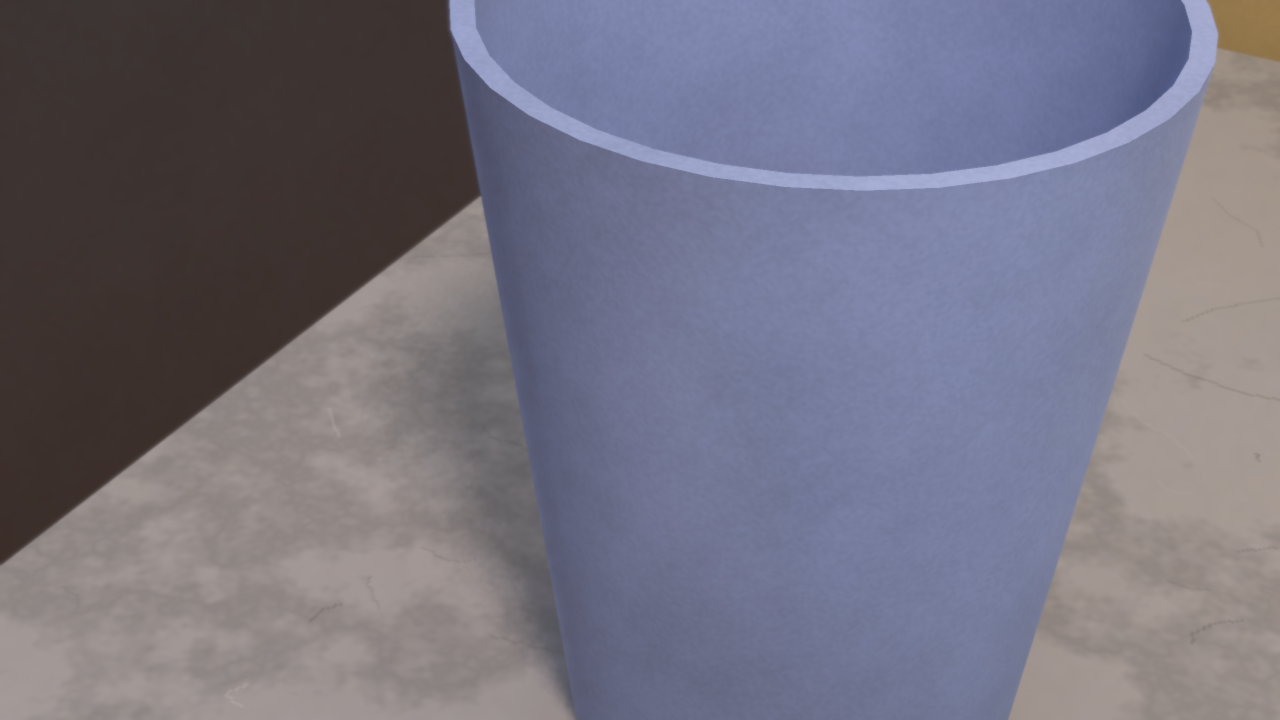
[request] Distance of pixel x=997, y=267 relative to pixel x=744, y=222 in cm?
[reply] I get 2.8 cm.
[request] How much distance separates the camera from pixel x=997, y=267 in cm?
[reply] It's roughly 23.8 cm from the lens.
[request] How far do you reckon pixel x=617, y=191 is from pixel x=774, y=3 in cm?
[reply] The distance is about 8.1 cm.
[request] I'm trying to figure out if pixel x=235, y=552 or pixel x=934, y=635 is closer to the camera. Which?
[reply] Pixel x=934, y=635 is the nearer one.
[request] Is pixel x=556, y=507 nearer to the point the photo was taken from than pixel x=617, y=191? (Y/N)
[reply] N
